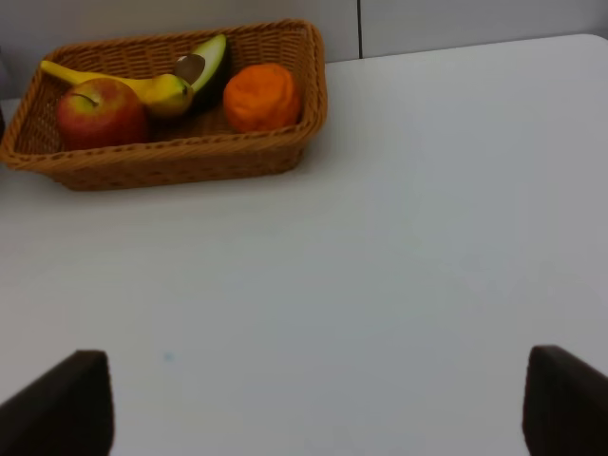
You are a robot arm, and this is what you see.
**What is the direct line distance between the surface at (452, 95) and the tan basket located at (172, 161)?**
29.6 cm

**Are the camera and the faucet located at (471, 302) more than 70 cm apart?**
This photo doesn't show any faucet.

